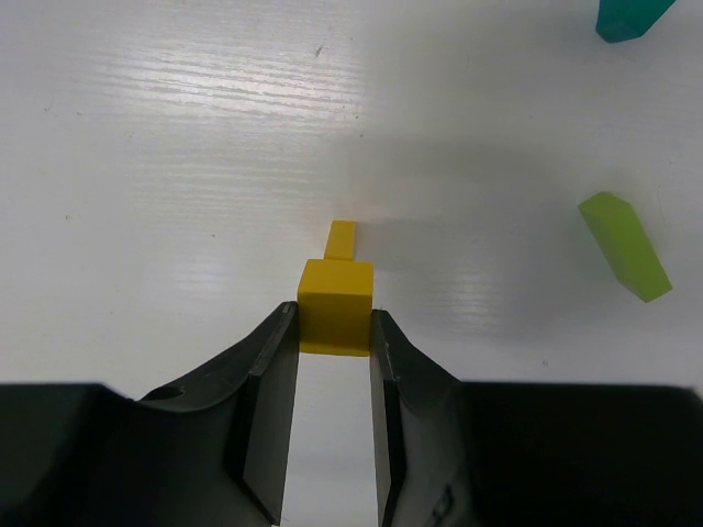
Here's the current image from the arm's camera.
Would a leftward swipe starting at the narrow yellow block located at (335, 290), as seen by the camera, head toward the small lime-green square block located at (611, 219)?

no

If the aim is to nudge the small lime-green square block located at (611, 219) so it ends up further from the narrow yellow block located at (335, 290), should the gripper contact the small lime-green square block located at (611, 219) on its left or right side from the camera's perspective?

left

